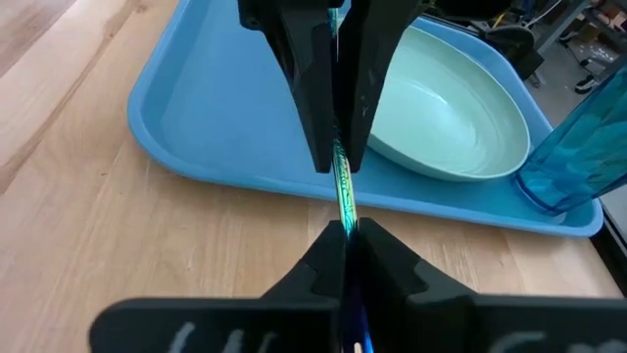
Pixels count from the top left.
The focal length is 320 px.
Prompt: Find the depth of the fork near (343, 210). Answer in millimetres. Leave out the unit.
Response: 106

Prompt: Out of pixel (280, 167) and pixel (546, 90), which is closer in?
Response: pixel (280, 167)

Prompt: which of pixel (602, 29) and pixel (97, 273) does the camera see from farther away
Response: pixel (602, 29)

